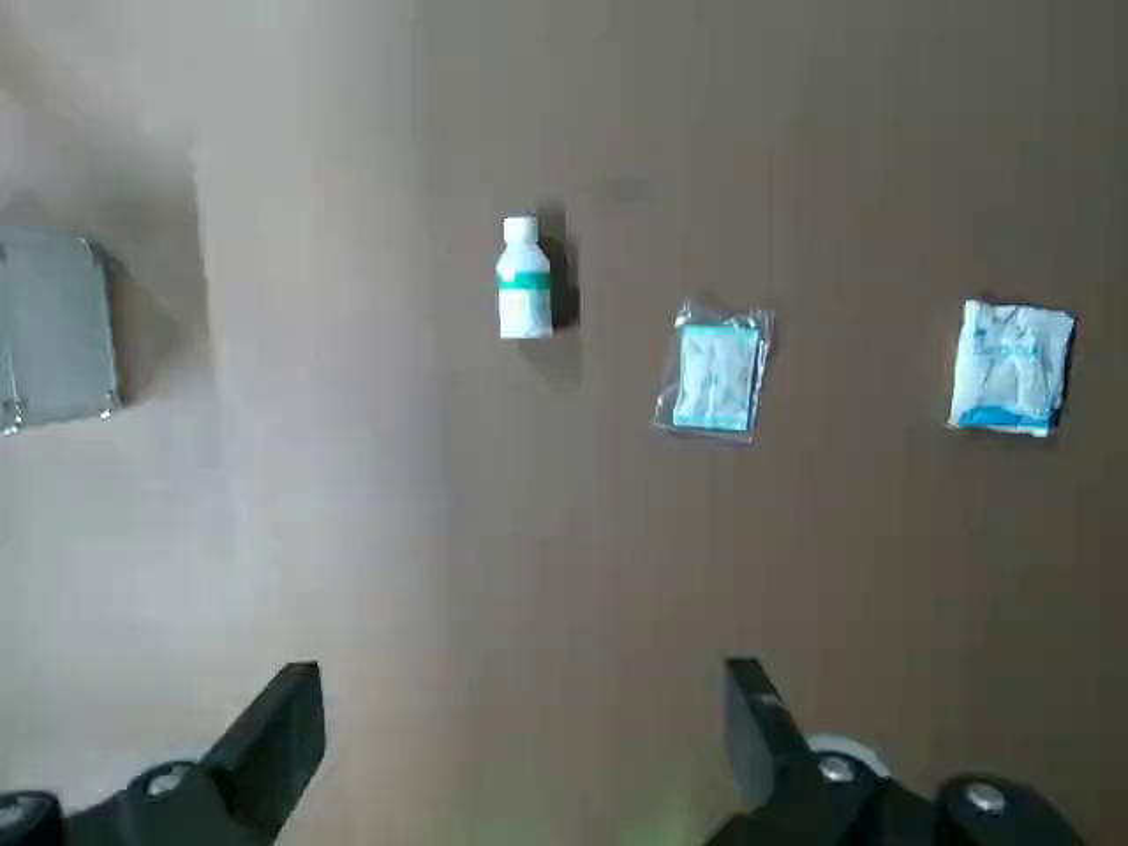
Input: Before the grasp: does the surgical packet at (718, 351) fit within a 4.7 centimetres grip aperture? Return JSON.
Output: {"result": false}
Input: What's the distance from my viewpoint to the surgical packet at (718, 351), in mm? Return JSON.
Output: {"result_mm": 602}
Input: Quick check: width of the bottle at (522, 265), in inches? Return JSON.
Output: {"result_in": 1.7}
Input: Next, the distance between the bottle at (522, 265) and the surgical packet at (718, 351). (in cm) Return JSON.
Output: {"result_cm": 18.7}
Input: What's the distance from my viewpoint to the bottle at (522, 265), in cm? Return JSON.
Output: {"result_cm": 56.0}
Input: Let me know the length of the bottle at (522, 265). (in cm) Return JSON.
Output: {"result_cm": 9.9}
